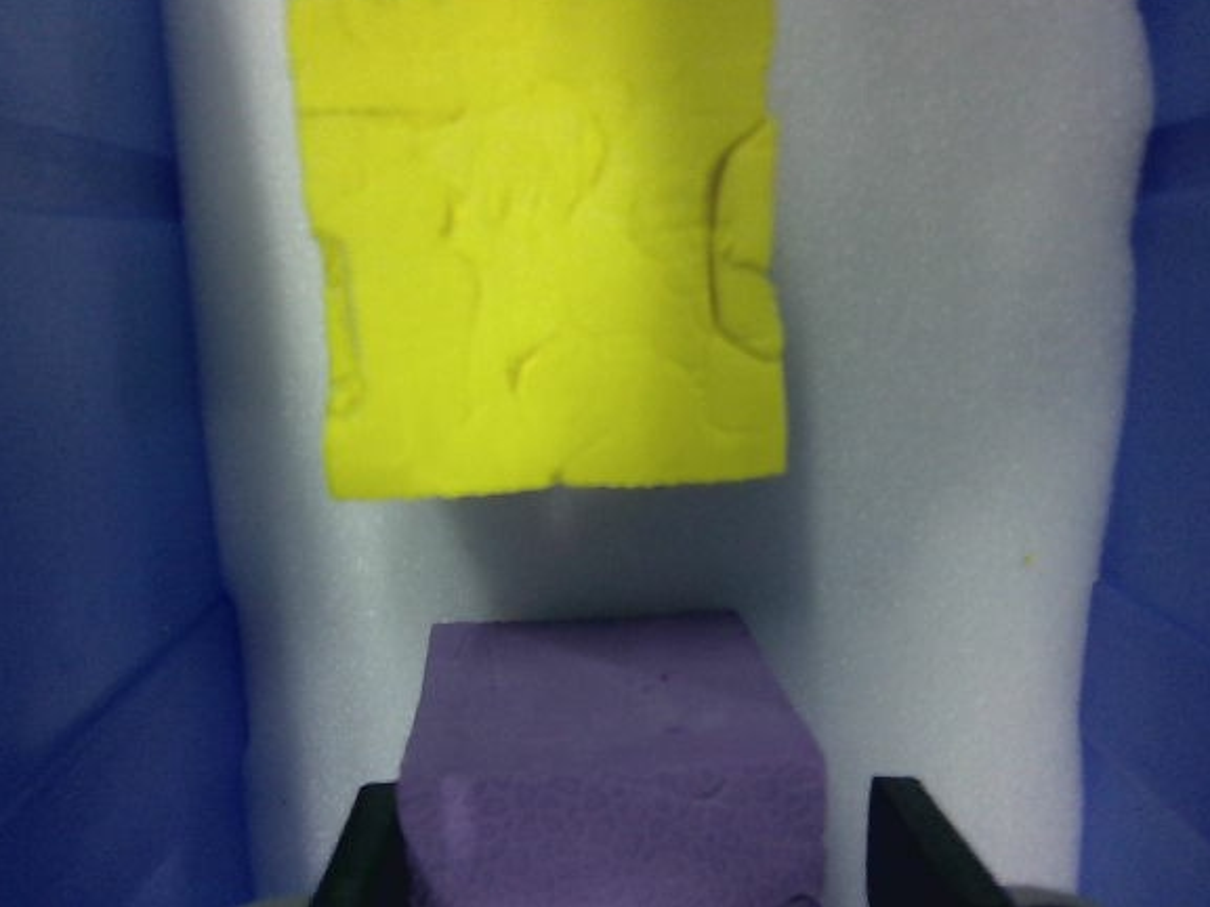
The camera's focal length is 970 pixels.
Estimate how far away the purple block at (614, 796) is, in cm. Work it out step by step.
Physical size ≈ 5.7 cm
Opposite edges: (398, 796), (824, 796)
Apparent size = 824 − 398 = 426 px
Depth = focal length × physical size / apparent size = 970 × 5.7 / 426 = 13.0 cm
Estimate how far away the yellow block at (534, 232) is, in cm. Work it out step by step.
Physical size ≈ 5.5 cm
Opposite edges: (318, 244), (771, 219)
Apparent size = √((771 − 318)² + (244 − 219)²) = 454 px
Depth = focal length × physical size / apparent size = 970 × 5.5 / 454 = 11.8 cm
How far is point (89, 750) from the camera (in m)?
0.14
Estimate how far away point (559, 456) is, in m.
0.12
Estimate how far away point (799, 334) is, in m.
0.18
